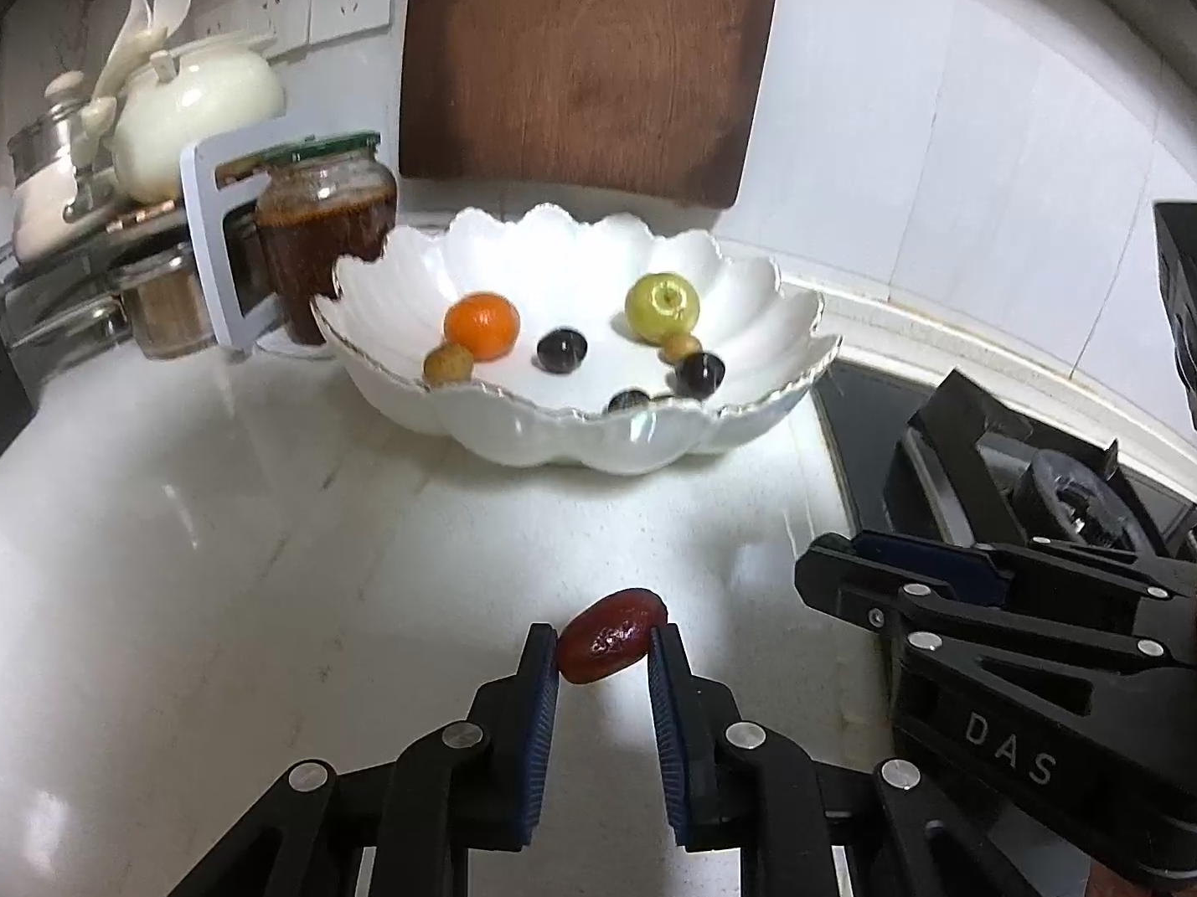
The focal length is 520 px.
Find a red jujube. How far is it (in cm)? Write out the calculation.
Position in the image: (608, 636)
Edge pixels: (592, 604), (629, 666)
Span in pixels = sqrt((629 - 592)**2 + (666 - 604)**2) = 72 px
Actual span ~ 1.8 cm
Depth = focal length * actual span / span in pixels = 520 * 1.8 / 72 = 13.0 cm
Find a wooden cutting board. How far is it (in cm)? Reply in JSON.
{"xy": [591, 64], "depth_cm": 26.0}
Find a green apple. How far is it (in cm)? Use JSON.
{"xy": [663, 300], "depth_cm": 29.7}
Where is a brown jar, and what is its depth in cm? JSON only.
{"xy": [323, 230], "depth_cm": 25.1}
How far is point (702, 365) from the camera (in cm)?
27.0
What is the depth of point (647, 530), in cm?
22.2
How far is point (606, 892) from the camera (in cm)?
11.9
